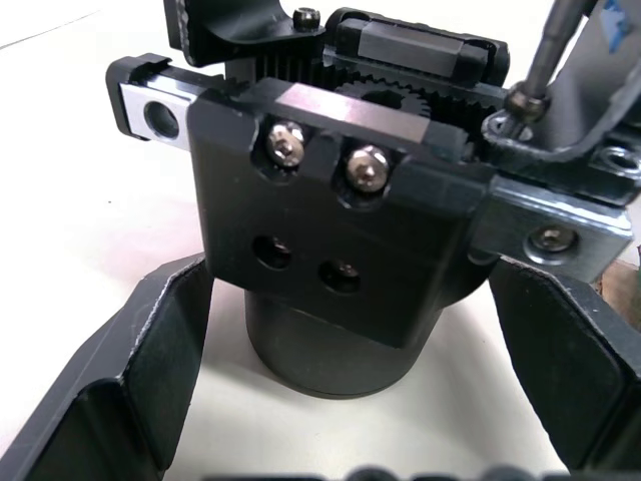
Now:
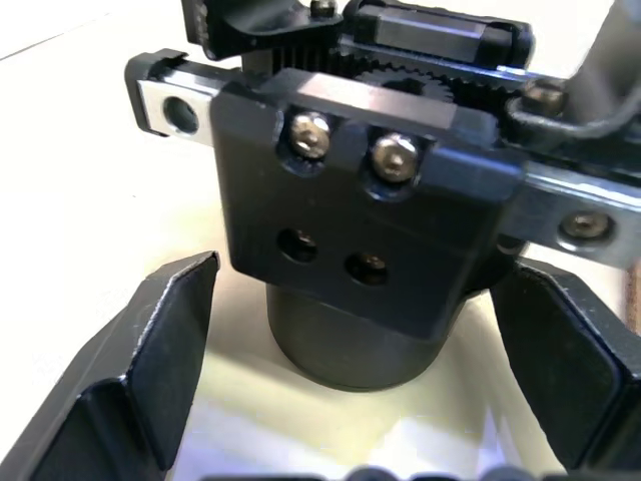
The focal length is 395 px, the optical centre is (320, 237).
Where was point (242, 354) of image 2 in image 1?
[220, 361]
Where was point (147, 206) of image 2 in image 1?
[126, 212]
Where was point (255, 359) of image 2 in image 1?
[233, 366]
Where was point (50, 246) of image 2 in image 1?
[24, 252]
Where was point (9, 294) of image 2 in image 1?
out of view
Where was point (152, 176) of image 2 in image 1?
[132, 182]
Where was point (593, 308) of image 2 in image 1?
on the gripper
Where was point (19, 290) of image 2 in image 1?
out of view
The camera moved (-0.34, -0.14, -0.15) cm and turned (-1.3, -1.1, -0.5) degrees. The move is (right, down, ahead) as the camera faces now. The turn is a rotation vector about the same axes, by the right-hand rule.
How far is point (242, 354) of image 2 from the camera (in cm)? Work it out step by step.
Match in image 1: (220, 361)
Lens distortion: small
Without the rotation = (220, 361) rotated by (1.3, 1.1, 0.5) degrees = (228, 350)
Shift in x = 228 − 242 = -14 px
Pixels from centre = 228 − 320 = -92 px
Depth = (focal length × move right − pixels from centre × move ahead) ÷ shift = (395 × (-0.34) − (-92) × (-0.15)) ÷ (-14) = (-134.3 − 13.8) ÷ (-14) = -148.1 ÷ (-14) = 10.6 cm
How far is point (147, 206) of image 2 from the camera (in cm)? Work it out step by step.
Match in image 1: (126, 212)
Lens distortion: small
Without the rotation = (126, 212) rotated by (1.3, 1.1, 0.5) degrees = (135, 202)
Shift in x = 135 − 147 = -12 px
Pixels from centre = 135 − 320 = -185 px
Depth = (focal length × move right − pixels from centre × move ahead) ÷ shift = (395 × (-0.34) − (-185) × (-0.15)) ÷ (-12) = (-134.3 − 27.75) ÷ (-12) = -162.05 ÷ (-12) = 13.5 cm
